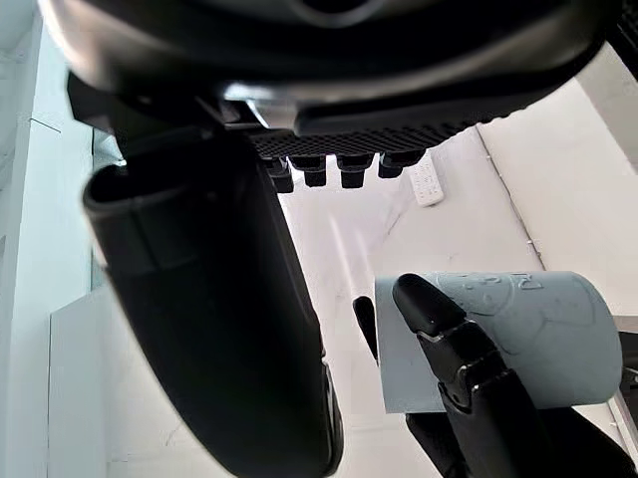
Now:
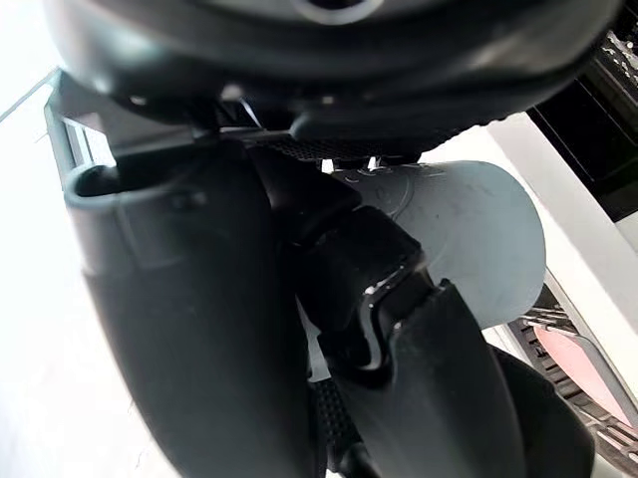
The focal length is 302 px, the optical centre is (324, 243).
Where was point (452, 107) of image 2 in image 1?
on the gripper
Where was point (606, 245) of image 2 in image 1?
out of view
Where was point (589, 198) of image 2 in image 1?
out of view
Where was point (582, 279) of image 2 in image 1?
out of view
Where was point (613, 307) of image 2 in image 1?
out of view
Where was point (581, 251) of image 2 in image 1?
out of view
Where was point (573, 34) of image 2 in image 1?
on the gripper
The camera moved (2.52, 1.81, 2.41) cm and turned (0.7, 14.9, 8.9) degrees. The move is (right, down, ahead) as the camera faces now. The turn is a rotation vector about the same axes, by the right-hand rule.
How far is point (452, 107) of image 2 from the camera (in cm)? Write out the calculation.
Match in image 1: it moves with the camera, so can't triangulate
Depth by eye: about 5.4 cm
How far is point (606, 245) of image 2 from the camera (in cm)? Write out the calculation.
Match in image 1: out of view, so can't triangulate
Depth by eye: about 26.6 cm
